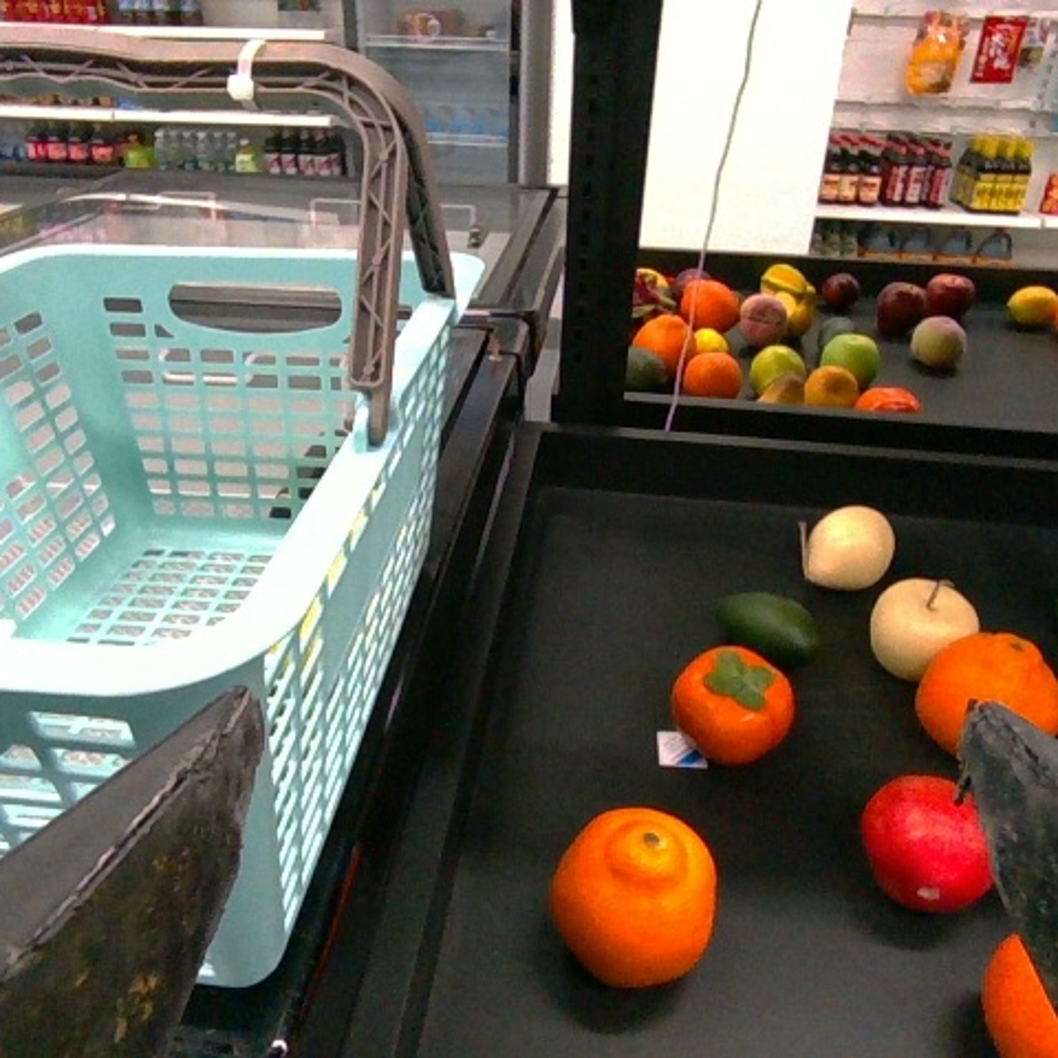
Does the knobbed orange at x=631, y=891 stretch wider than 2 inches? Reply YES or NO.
YES
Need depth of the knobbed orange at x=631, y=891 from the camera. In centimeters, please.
about 45.6 centimeters
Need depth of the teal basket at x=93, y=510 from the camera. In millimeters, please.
about 548 millimeters
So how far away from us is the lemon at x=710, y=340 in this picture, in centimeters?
about 128.1 centimeters
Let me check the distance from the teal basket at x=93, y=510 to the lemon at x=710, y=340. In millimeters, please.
about 948 millimeters
